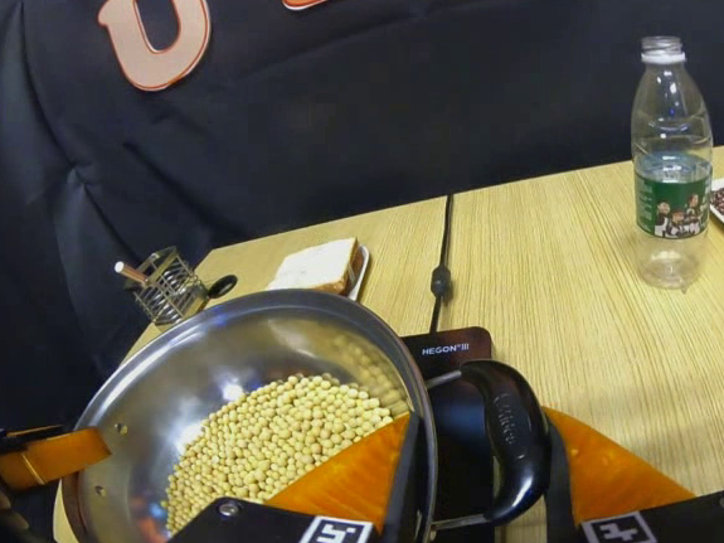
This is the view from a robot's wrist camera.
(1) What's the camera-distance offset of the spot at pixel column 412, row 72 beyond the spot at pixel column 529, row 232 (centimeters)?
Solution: 8.9 cm.
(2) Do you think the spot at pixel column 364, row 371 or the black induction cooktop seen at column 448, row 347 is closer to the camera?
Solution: The spot at pixel column 364, row 371.
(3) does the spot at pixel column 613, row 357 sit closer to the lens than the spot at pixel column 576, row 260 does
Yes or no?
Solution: Yes.
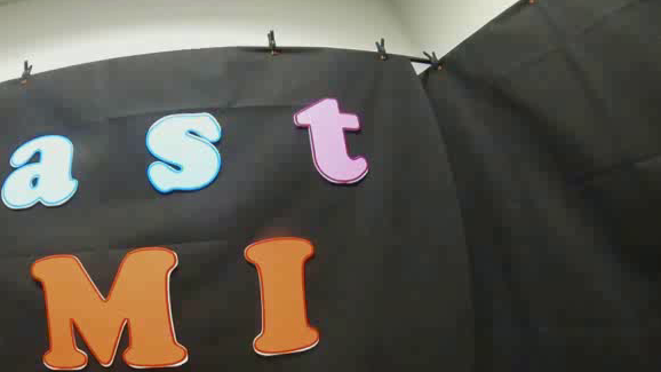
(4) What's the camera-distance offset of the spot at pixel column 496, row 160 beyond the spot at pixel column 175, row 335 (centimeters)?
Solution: 29.8 cm.
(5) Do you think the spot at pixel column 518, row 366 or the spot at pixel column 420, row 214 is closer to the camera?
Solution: The spot at pixel column 518, row 366.
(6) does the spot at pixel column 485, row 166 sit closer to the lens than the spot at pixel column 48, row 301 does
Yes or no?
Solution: No.
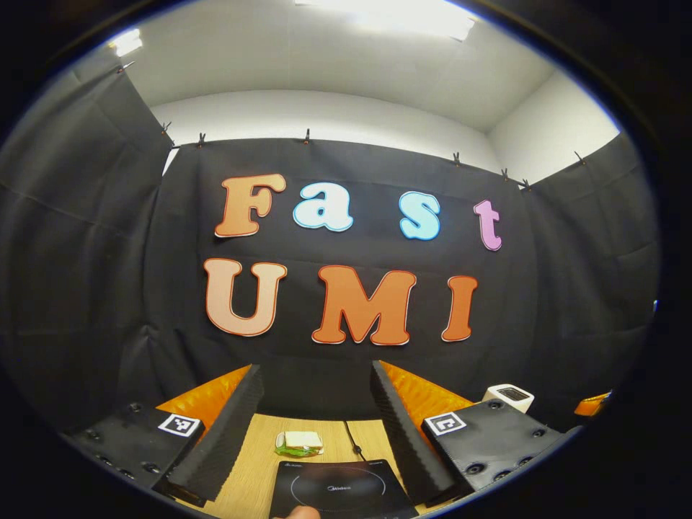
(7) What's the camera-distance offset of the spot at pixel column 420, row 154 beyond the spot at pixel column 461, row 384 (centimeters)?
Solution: 34.2 cm.
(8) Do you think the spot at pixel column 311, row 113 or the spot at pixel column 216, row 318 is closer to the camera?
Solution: The spot at pixel column 216, row 318.
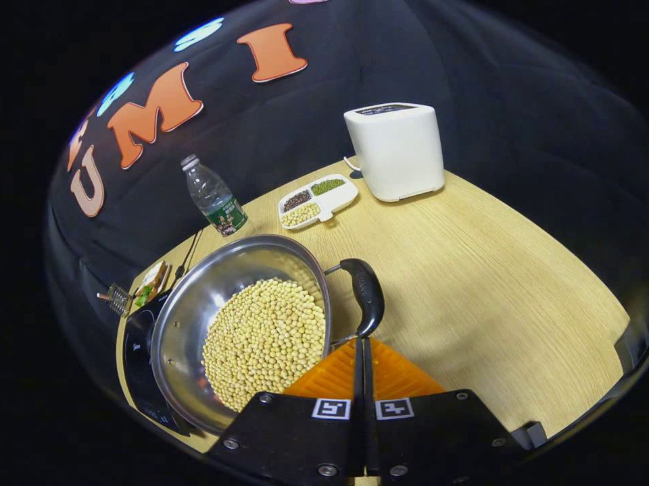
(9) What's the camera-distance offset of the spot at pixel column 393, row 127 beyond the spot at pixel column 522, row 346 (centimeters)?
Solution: 12.4 cm.
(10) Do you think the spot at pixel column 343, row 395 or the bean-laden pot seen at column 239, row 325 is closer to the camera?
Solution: The spot at pixel column 343, row 395.
